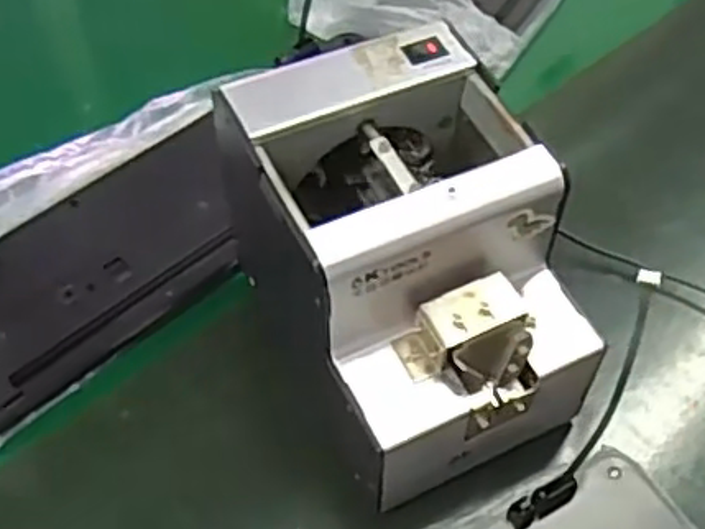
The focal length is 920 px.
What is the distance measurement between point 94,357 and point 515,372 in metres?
0.243

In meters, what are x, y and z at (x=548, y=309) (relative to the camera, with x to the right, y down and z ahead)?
(0.098, 0.023, 0.451)

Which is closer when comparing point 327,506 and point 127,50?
point 327,506

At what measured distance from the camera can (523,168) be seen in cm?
41.9

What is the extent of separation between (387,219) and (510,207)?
0.058 m

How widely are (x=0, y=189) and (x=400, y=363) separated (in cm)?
29.9

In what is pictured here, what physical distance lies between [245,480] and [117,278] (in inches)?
5.83

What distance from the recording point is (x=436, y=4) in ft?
2.083

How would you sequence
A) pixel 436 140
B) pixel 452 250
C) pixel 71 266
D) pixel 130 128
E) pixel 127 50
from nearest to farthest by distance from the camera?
pixel 452 250 < pixel 436 140 < pixel 71 266 < pixel 130 128 < pixel 127 50

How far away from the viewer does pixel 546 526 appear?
0.445m

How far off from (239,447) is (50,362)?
11.7 centimetres

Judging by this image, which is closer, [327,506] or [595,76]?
[327,506]

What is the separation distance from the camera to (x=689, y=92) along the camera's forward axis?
25.83 inches

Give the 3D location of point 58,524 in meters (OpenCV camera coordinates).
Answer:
(-0.145, 0.130, 0.464)

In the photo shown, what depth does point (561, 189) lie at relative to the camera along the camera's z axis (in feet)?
1.388

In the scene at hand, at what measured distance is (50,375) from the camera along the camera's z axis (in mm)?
515

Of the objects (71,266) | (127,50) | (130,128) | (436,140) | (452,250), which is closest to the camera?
(452,250)

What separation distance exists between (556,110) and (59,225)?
34.5 centimetres

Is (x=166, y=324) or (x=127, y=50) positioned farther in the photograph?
(x=127, y=50)

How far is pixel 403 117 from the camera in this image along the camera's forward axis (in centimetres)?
47.5

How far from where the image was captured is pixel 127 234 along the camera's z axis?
56.7 centimetres

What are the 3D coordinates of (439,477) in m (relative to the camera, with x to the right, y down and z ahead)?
(0.044, 0.107, 0.454)

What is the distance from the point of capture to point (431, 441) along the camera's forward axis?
433 millimetres
